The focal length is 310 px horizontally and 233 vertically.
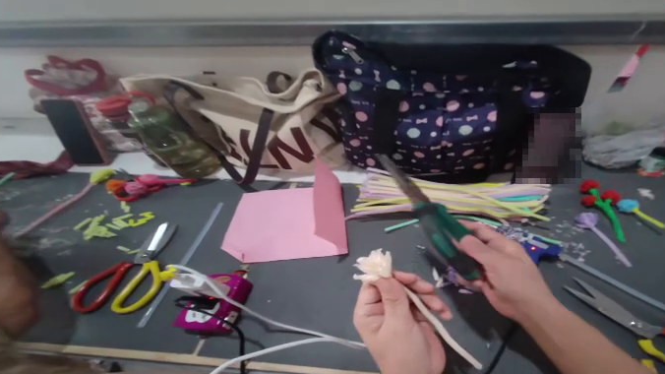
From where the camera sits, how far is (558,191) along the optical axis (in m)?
0.48

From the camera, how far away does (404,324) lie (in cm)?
21.4

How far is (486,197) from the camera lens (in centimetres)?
46.7

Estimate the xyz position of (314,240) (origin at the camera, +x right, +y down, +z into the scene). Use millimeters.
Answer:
(-27, 114, 505)

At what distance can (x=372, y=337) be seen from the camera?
22.5cm

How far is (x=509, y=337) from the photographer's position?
0.31 metres

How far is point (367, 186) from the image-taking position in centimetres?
55.1

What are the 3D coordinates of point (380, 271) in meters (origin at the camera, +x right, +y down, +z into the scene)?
(0.036, 0.087, 0.232)

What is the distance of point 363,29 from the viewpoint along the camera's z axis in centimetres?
57.6

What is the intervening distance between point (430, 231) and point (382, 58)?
0.35 metres

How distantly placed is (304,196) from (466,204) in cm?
29.0

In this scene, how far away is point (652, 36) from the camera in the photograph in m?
0.40

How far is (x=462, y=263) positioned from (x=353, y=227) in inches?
12.23

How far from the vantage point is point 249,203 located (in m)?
0.64

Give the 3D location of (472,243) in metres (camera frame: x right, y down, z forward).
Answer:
(0.138, 0.072, 0.280)
